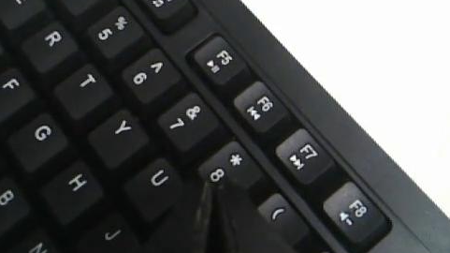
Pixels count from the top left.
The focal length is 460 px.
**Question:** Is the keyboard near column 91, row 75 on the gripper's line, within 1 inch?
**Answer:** no

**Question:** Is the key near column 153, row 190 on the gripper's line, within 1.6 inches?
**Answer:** yes

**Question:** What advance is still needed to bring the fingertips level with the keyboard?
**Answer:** Counting only the direction the gripper points, the keyboard is ahead of the jaw tips by 1.4 inches.

